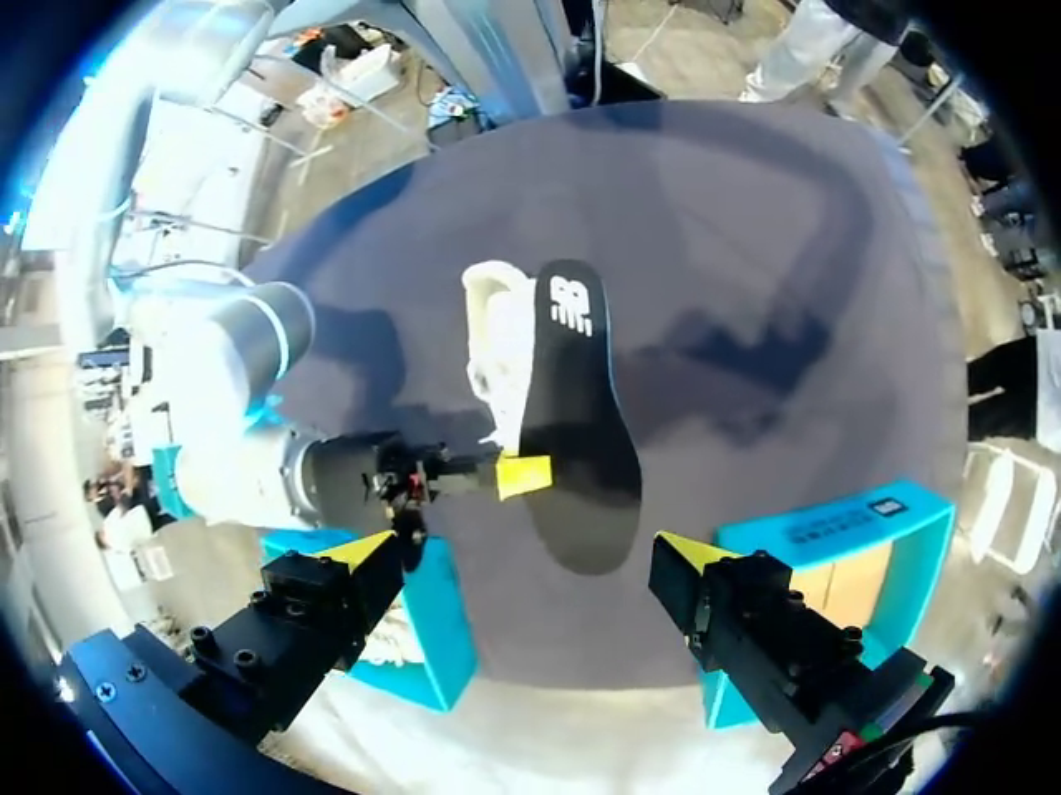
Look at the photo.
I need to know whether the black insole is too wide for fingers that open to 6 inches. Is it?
no

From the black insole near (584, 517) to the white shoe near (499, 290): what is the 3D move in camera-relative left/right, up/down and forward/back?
2.9 inches left, 8.3 inches up and 4.9 inches forward

